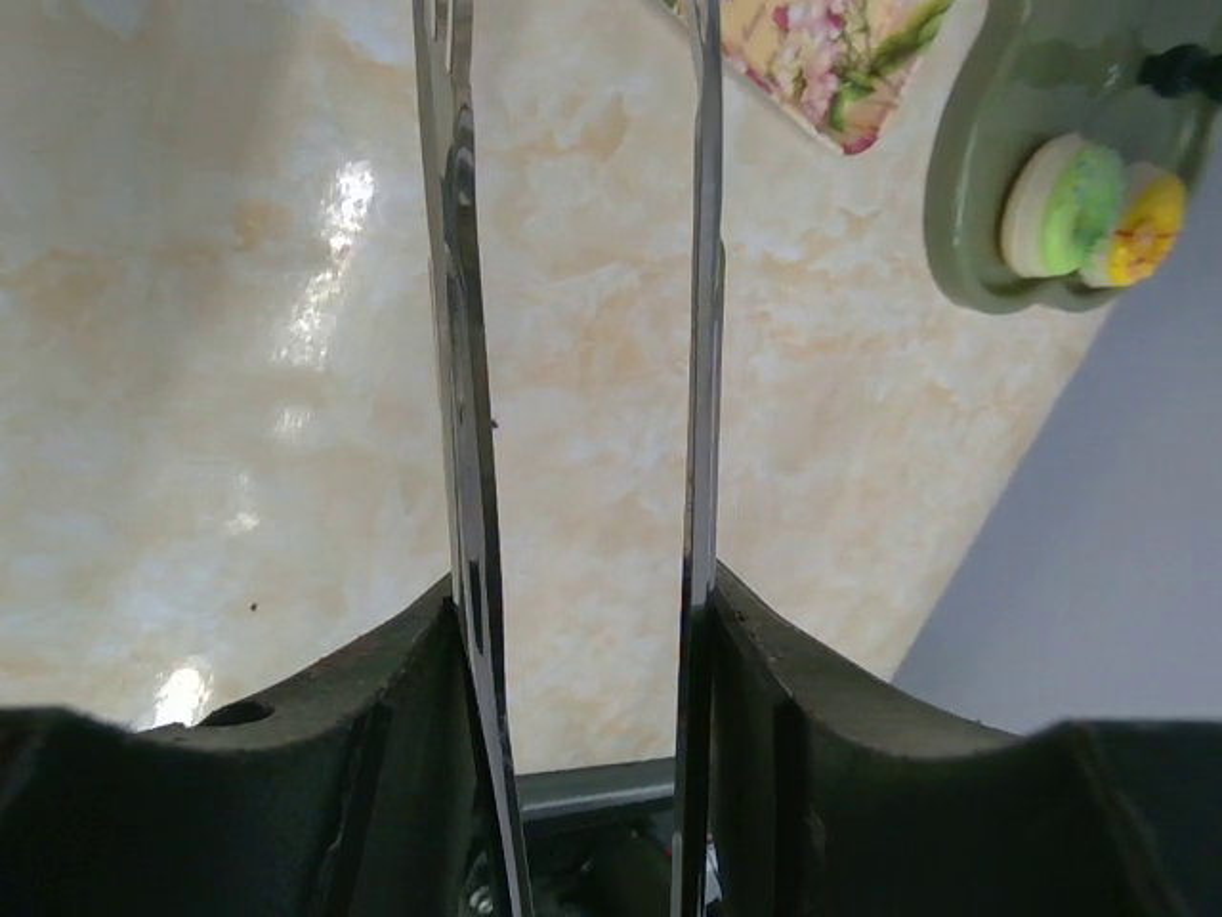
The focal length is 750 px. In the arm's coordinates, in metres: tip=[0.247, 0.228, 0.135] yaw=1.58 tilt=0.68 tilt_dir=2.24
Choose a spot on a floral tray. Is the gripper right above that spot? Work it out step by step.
Floral tray: at (833, 62)
Going straight down, the gripper lands at: (388, 378)
Error right in the picture ≈ 0.177 m
Error up in the picture ≈ 0.094 m
Picture right, in the arm's axes = (cos(yaw), sin(yaw)) = (cos(1.58), sin(1.58)) = (-0.009, 1.000)
Picture up, in the arm's axes = (-sin(yaw), cos(yaw)) = (-1.000, -0.009)
Move = error right · picture right + error up · picture up = 0.177 · (-0.009, 1.000) + 0.094 · (-1.000, -0.009) = (-0.096, 0.176) m
Goal = tip + move = (0.247, 0.228) + (-0.096, 0.176) = (0.151, 0.404) m
Distance to move = √((-0.096)² + 0.176²) = 0.200 m
Lined up (within 0.02 m)? 0.200 ≥ 0.02, so no
